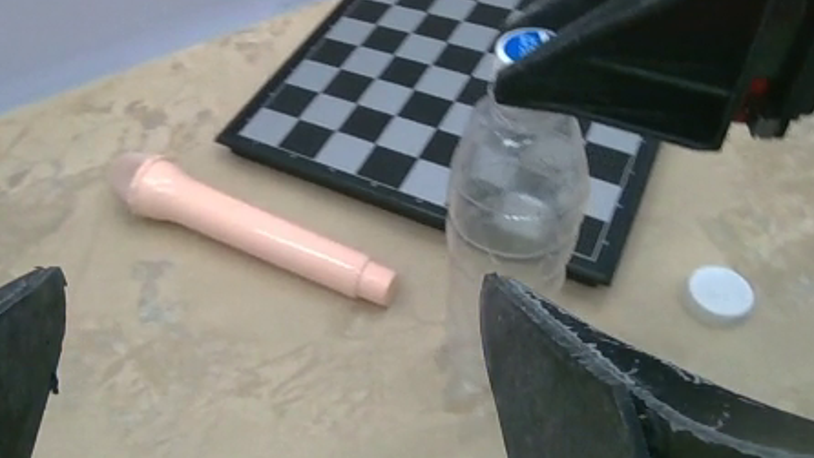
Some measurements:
open gripper how much for the white cap at pixel (720, 298)?
1) 41 mm
2) 21 mm
3) 80 mm
1

Who's farther from the camera here, the white cap at pixel (720, 298) or the blue cap at pixel (515, 44)?
1) the white cap
2) the blue cap
1

Please tell me the depth of the bottle at pixel (521, 185) as seen from the camera.
1) 70 mm
2) 185 mm
3) 303 mm
4) 113 mm
3

